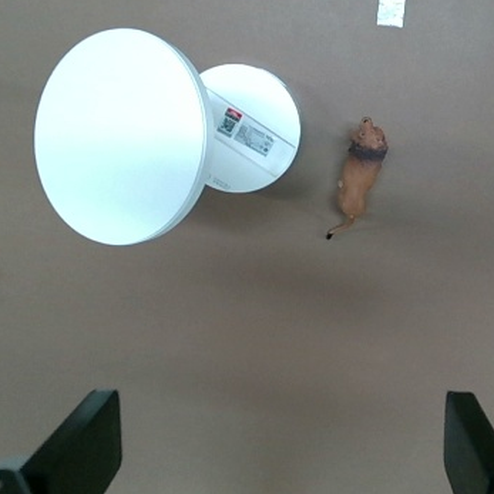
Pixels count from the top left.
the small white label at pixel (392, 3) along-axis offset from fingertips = 367mm
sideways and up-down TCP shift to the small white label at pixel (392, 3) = 78mm to the right; 209mm up
